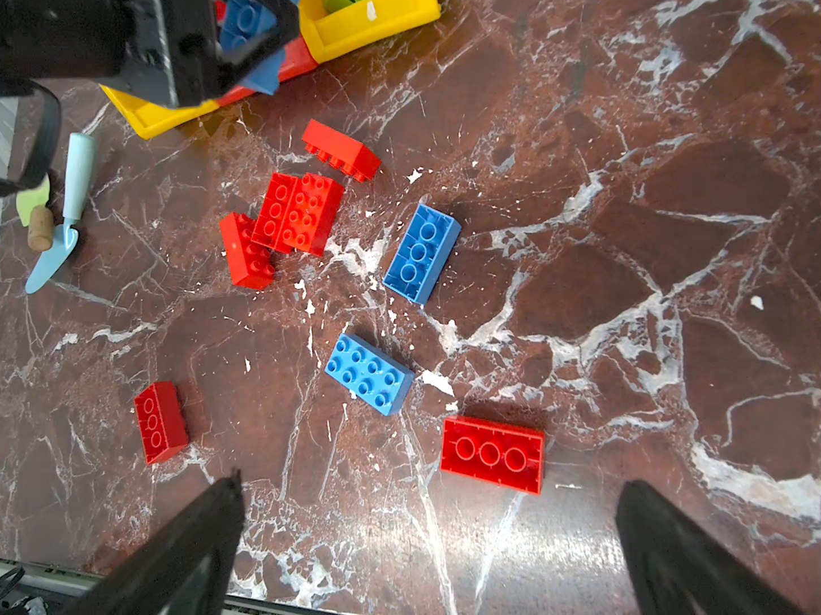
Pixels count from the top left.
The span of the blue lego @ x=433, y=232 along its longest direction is 66 millimetres.
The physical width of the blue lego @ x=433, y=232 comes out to 38 millimetres.
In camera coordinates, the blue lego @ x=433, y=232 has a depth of 292 millimetres.
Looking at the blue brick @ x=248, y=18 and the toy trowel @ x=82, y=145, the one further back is the toy trowel.
